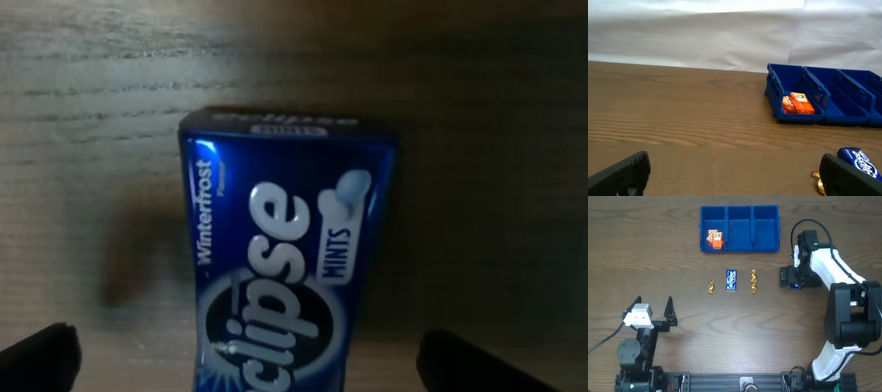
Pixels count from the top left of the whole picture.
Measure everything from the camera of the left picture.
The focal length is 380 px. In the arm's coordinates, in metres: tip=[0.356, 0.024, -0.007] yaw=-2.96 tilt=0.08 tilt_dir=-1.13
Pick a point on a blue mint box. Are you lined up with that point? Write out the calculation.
Blue mint box: at (283, 266)
Going straight down, the gripper lands at: (253, 327)
Error right in the picture ≈ 0.006 m
Error up in the picture ≈ 0.030 m
Picture right, in the arm's axes = (cos(yaw), sin(yaw)) = (cos(-2.96), sin(-2.96)) = (-0.984, -0.181)
Picture up, in the arm's axes = (-sin(yaw), cos(yaw)) = (0.181, -0.984)
Move = error right × picture right + error up × picture up = 0.006 × (-0.984, -0.181) + 0.030 × (0.181, -0.984) = (0.000, -0.031) m
New position = tip + move = (0.356, 0.024) + (0.000, -0.031) = (0.356, -0.007) m
Length of the move = √(0.000² + (-0.031)²) = 0.031 m
Lined up (within 0.02 m)? 0.031 ≥ 0.02, so no
